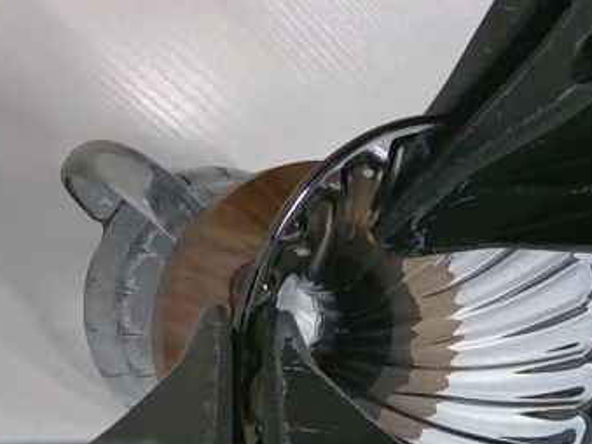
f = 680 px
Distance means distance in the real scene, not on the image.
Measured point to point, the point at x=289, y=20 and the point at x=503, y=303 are 0.18 m apart.
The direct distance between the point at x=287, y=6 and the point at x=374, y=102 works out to 0.06 m.
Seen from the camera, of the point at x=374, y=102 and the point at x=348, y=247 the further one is the point at x=374, y=102.
